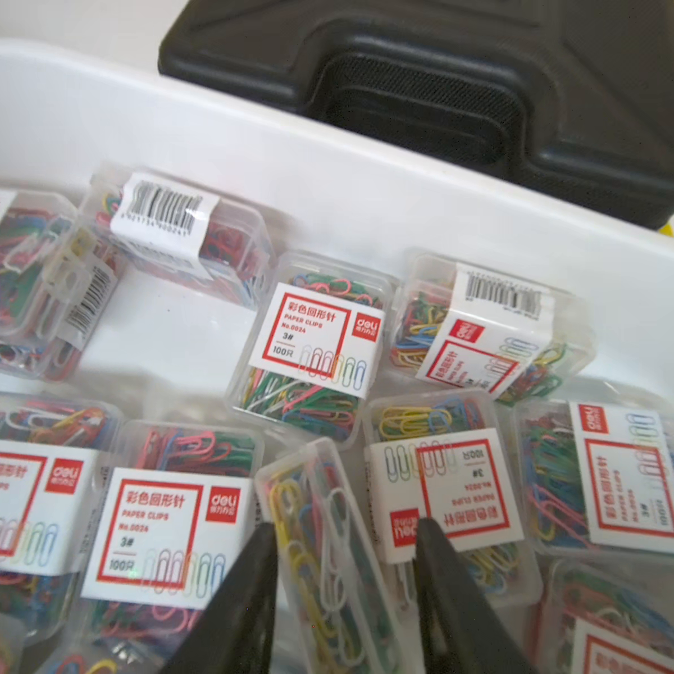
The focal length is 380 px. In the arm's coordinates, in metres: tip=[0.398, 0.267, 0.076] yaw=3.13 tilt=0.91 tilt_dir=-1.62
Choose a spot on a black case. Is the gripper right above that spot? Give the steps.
Black case: pixel (537, 92)
Spot straight below the gripper: (339, 540)
Error right in the image ≈ 0.079 m
Error up in the image ≈ 0.156 m
Image right, in the arm's axes = (cos(yaw), sin(yaw)) = (cos(3.13), sin(3.13)) = (-1.000, 0.012)
Image up, in the arm's axes = (-sin(yaw), cos(yaw)) = (-0.012, -1.000)
Move = error right · image right + error up · image up = 0.079 · (-1.000, 0.012) + 0.156 · (-0.012, -1.000) = (-0.081, -0.155) m
Goal = tip + move = (0.398, 0.267) + (-0.081, -0.155) = (0.317, 0.112) m
Distance to move = √((-0.081)² + (-0.155)²) = 0.175 m
Lined up (within 0.02 m)? 0.175 ≥ 0.02, so no
